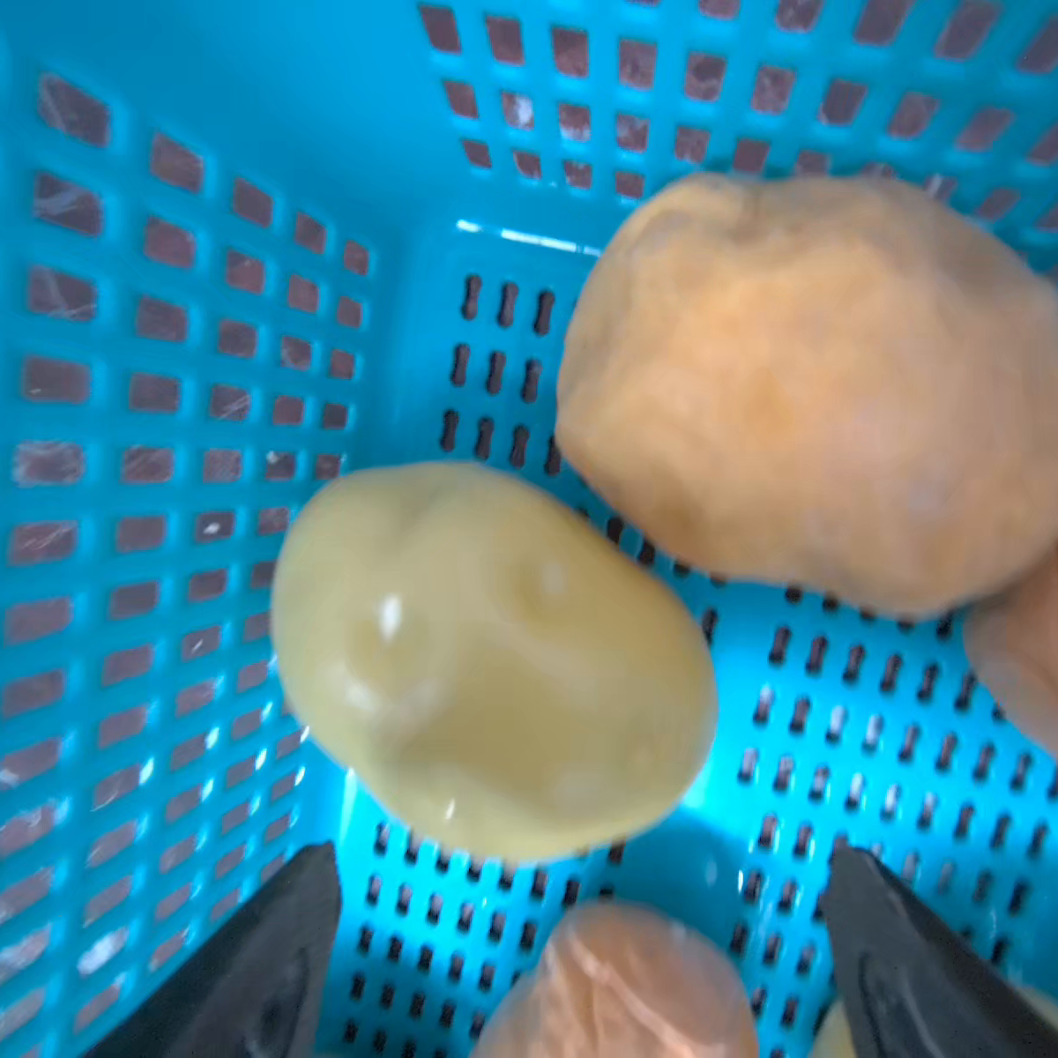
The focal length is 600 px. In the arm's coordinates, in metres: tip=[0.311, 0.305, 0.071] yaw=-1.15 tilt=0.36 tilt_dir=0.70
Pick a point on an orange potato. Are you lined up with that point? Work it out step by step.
Orange potato: at (623, 979)
Going straight down, the gripper lands at: (590, 821)
Error right in the image ~ 0.007 m
Error up in the image ~ -0.044 m
Image right, in the arm's axes = (cos(yaw), sin(yaw)) = (cos(-1.15), sin(-1.15)) = (0.408, -0.913)
Image up, in the arm's axes = (-sin(yaw), cos(yaw)) = (0.913, 0.408)
Move = error right * image right + error up * image up = 0.007 * (0.408, -0.913) + (-0.044) * (0.913, 0.408) = (-0.037, -0.024) m
Target = tip + move = (0.311, 0.305) + (-0.037, -0.024) = (0.274, 0.281) m
Distance to move = sqrt((-0.037)**2 + (-0.024)**2) = 0.044 m
Lined up (within 0.02 m)? 0.044 >= 0.02, so no
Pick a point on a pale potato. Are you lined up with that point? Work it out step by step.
Pale potato: at (485, 659)
Going straight down, the gripper lands at: (590, 821)
Error right in the image ~ -0.018 m
Error up in the image ~ 0.029 m
Image right, in the arm's axes = (cos(yaw), sin(yaw)) = (cos(-1.15), sin(-1.15)) = (0.408, -0.913)
Image up, in the arm's axes = (-sin(yaw), cos(yaw)) = (0.913, 0.408)
Move = error right * image right + error up * image up = -0.018 * (0.408, -0.913) + 0.029 * (0.913, 0.408) = (0.019, 0.028) m
Target = tip + move = (0.311, 0.305) + (0.019, 0.028) = (0.330, 0.333) m
Distance to move = sqrt(0.019**2 + 0.028**2) = 0.034 m
Lined up (within 0.02 m)? 0.034 >= 0.02, so no
